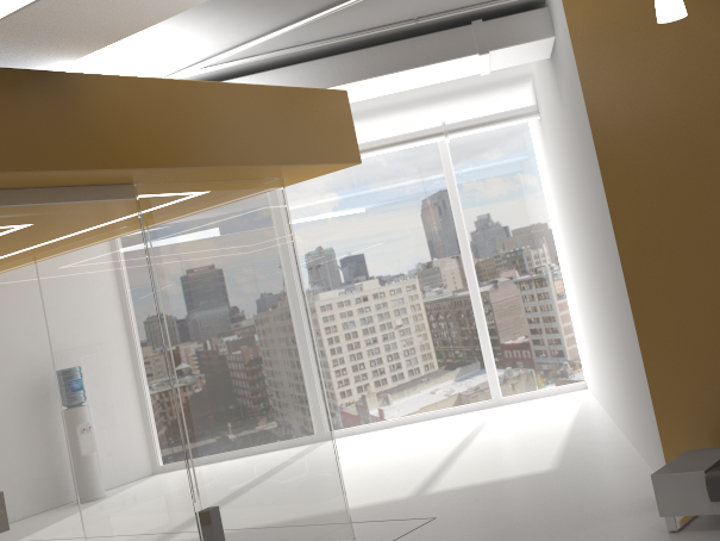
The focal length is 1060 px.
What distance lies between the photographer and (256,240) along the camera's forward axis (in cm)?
916

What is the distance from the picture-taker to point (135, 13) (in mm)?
6420

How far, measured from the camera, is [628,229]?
851 cm

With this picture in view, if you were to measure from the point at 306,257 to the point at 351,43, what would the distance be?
23.9ft

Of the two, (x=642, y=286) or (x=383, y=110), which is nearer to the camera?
(x=642, y=286)

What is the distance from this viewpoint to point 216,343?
8.57 meters

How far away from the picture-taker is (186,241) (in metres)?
8.52

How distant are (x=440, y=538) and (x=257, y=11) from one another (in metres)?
4.57

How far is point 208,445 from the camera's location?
8.33 meters

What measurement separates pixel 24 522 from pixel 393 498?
4771 mm

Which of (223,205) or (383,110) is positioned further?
(383,110)

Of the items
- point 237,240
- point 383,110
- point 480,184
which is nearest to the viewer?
point 237,240

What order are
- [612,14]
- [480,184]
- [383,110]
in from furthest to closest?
1. [480,184]
2. [383,110]
3. [612,14]

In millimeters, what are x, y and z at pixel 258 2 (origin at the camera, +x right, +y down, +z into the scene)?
(-799, -2108, 8253)

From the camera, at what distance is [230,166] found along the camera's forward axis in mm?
8342

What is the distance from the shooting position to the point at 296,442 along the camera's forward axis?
911 cm

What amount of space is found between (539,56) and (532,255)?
6.41m

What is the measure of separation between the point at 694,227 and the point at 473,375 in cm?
886

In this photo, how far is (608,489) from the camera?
929cm

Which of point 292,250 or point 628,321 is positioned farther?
point 292,250

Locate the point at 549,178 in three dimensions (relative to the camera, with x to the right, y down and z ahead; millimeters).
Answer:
(2684, -1308, 14851)

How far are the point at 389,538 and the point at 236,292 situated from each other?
2.51 m

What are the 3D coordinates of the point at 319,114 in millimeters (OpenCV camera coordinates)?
(-361, -1385, 9360)
